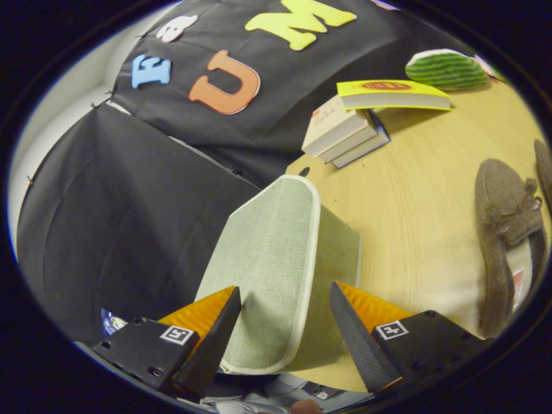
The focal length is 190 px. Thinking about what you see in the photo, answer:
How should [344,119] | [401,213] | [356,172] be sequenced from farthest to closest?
[356,172], [344,119], [401,213]

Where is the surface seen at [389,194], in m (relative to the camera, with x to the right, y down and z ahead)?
(0.201, -0.027, 0.284)

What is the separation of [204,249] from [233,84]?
0.84 meters

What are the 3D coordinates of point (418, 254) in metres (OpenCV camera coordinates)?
(0.187, 0.071, 0.181)

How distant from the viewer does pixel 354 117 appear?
314 mm

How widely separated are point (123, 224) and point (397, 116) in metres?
1.16

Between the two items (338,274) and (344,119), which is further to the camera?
(344,119)

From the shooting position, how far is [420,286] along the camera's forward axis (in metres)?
0.15

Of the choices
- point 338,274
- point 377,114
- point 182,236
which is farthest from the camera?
point 182,236

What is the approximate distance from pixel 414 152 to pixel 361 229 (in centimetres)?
21.3

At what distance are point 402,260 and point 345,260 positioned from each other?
83 mm

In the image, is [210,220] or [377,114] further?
[210,220]

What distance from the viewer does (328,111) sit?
429mm

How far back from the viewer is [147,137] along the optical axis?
28.49 inches

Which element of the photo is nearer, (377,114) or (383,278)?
(383,278)

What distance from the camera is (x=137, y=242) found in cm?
66.5

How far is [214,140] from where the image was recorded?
79.0 cm

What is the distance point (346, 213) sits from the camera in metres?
0.35

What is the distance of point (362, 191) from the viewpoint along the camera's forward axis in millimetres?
350

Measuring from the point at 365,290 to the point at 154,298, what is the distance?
0.93m

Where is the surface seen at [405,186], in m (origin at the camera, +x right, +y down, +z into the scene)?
(0.222, -0.042, 0.261)

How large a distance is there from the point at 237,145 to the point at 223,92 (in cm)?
29.8

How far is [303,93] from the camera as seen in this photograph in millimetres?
535
